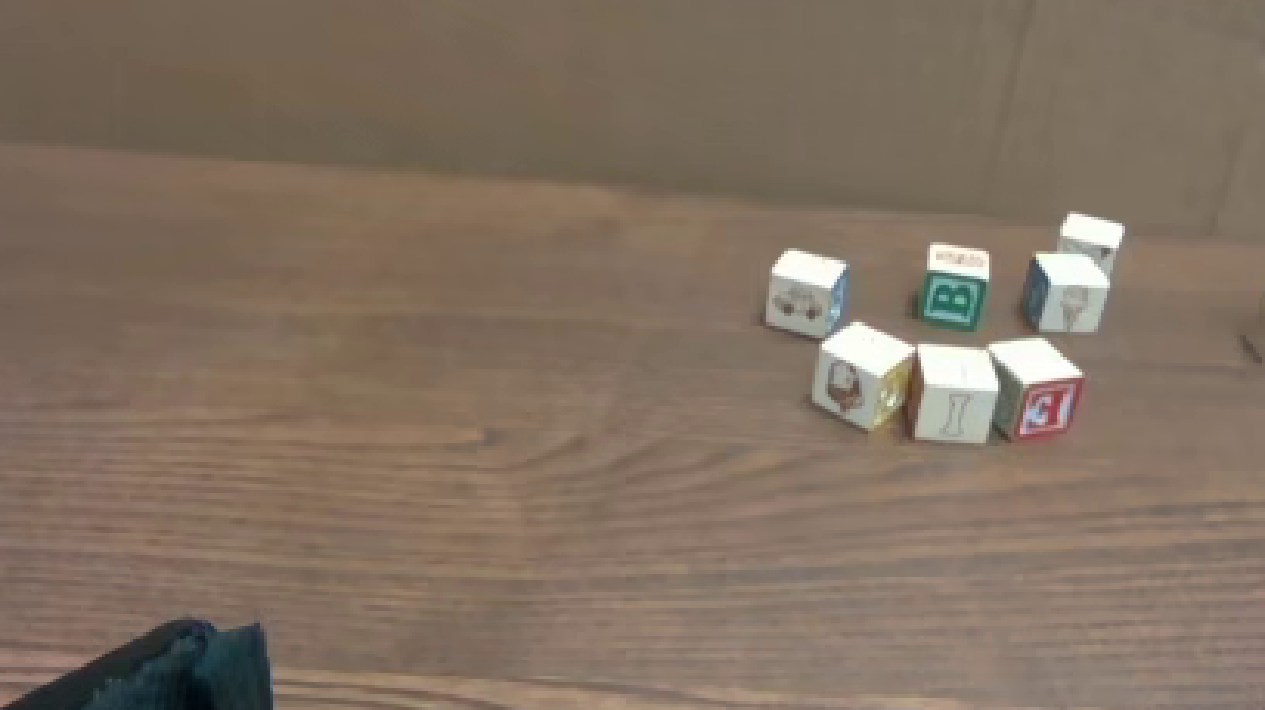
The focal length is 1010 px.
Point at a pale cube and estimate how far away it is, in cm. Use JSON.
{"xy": [956, 389], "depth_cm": 39.6}
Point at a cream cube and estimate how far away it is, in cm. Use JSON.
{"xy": [860, 386], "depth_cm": 40.6}
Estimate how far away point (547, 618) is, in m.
0.32
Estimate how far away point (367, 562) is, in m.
0.33
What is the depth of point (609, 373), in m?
0.44
